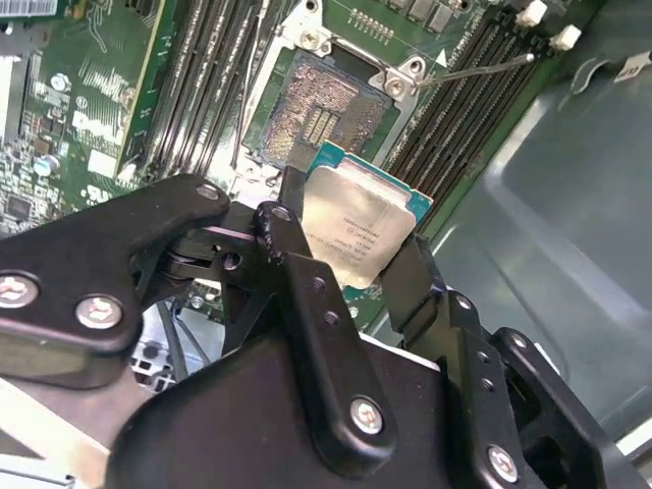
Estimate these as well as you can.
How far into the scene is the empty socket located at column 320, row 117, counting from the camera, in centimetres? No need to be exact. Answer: About 21 centimetres.
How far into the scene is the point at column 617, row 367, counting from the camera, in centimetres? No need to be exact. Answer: I'd say 12 centimetres.
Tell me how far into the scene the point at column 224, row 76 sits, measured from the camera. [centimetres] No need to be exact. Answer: Close to 19 centimetres.
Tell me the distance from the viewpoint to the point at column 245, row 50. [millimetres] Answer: 189 millimetres, roughly.
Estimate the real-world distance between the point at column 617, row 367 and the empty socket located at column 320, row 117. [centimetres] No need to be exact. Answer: I'd say 16 centimetres.
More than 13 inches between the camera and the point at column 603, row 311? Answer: No.
